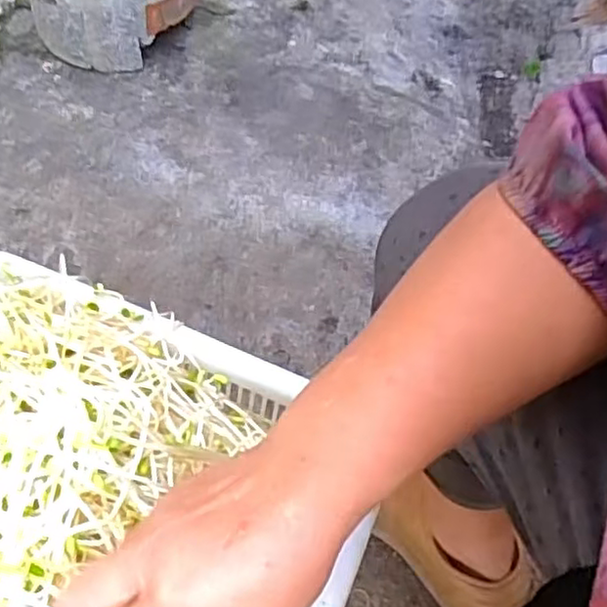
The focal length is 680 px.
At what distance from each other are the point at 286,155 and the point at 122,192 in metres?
0.269

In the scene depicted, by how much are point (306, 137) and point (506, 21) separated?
0.672 metres

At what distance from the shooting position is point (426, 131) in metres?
1.224

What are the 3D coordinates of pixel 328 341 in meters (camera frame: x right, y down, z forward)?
(0.031, 0.050, 0.897)

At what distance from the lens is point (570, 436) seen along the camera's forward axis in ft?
1.227

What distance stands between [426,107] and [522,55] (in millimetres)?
313

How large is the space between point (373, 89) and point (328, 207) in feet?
1.023

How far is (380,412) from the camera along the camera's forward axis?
28.3 cm

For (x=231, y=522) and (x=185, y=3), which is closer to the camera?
(x=231, y=522)

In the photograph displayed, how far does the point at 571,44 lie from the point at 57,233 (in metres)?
1.067

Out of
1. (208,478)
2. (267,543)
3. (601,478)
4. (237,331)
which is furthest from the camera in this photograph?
(237,331)

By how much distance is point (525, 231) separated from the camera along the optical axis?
0.993 ft

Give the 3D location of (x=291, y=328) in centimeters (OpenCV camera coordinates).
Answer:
(-1.7, 3.3, 89.3)

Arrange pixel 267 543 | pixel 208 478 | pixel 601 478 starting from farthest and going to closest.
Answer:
1. pixel 601 478
2. pixel 208 478
3. pixel 267 543

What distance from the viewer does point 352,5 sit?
1.381m

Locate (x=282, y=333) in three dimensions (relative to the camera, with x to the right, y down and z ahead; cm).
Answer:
(-2.8, 4.0, 88.7)

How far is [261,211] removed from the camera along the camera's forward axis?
1.012 metres

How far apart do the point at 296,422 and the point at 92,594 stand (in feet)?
0.384

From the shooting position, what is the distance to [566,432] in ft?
1.229

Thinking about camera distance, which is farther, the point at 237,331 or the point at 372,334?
the point at 237,331

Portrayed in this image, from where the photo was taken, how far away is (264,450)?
0.986 feet

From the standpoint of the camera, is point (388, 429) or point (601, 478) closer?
point (388, 429)

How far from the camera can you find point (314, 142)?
3.654 feet
